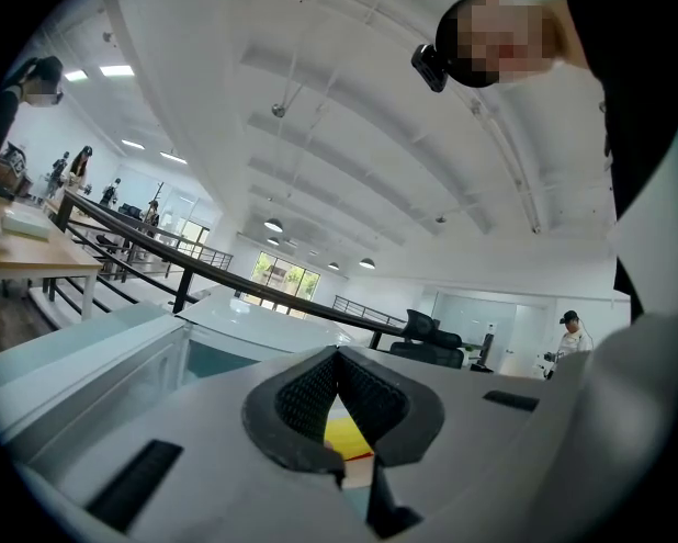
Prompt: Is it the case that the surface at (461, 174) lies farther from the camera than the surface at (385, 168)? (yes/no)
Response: no

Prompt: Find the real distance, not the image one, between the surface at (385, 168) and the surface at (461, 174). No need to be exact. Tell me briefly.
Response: ~1.4 m

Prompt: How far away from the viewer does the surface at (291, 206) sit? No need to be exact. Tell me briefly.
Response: About 5.0 m from the camera.

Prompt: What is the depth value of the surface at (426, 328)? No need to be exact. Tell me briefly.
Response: About 1.0 m from the camera.

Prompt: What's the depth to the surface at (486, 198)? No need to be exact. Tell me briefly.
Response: The camera is 2.4 m from the surface at (486, 198).

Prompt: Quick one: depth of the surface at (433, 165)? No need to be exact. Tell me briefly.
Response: Around 2.3 m.

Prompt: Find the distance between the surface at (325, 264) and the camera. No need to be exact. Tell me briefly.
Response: The camera is 6.0 m from the surface at (325, 264).

